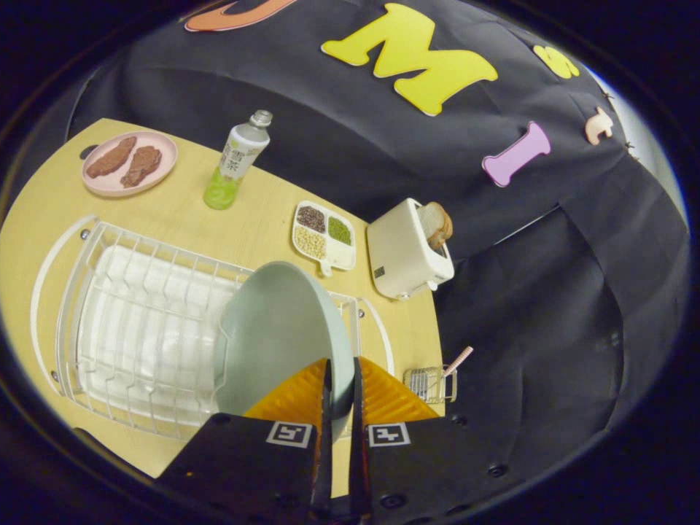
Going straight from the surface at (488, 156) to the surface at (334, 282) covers 64.8 cm.
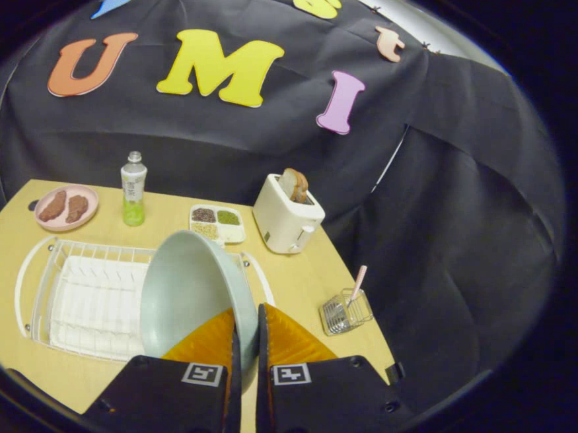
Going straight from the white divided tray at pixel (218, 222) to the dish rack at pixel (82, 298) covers 45.4 cm.
